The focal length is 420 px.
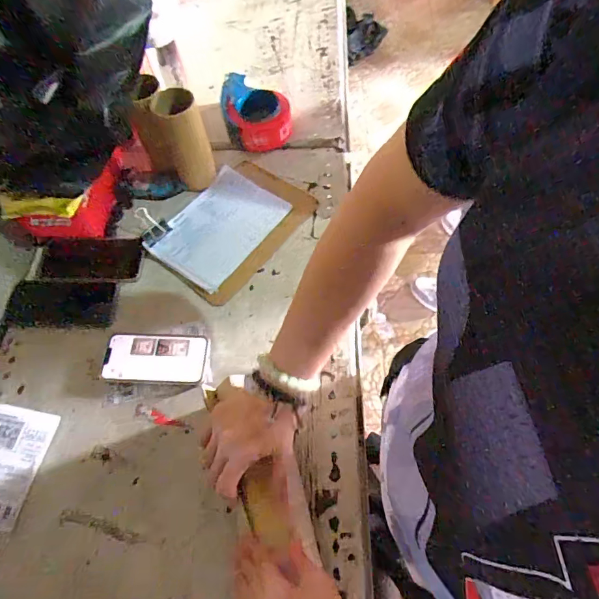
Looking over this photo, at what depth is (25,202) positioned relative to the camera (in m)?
0.605

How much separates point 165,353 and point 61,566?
10.83 inches

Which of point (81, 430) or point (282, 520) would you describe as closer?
point (282, 520)

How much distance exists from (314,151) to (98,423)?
1.928ft

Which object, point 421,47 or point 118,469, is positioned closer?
point 118,469

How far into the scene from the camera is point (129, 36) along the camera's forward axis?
27.61 inches

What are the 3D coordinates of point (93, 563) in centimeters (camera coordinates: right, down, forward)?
(-24.2, 31.0, 49.7)

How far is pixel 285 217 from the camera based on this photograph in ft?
2.381

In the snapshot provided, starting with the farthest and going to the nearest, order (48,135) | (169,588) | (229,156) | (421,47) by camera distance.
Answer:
(421,47)
(229,156)
(48,135)
(169,588)

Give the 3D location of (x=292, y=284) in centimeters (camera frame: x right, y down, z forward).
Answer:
(-1.2, -2.4, 66.6)

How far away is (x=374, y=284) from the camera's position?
404 mm

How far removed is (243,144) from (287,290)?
315mm

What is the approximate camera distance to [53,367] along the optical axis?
610mm

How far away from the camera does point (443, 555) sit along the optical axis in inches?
9.26

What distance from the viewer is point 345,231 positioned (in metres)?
0.394

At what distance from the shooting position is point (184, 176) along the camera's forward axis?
74.3 cm

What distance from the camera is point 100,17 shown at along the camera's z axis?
2.177 feet

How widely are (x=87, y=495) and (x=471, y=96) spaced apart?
0.587 meters

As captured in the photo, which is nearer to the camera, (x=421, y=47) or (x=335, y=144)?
(x=335, y=144)

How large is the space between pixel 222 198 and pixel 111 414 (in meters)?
0.388

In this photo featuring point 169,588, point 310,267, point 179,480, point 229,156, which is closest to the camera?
point 310,267

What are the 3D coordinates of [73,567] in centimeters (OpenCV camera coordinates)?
(-26.5, 31.5, 49.6)

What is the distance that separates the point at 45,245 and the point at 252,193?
352 mm
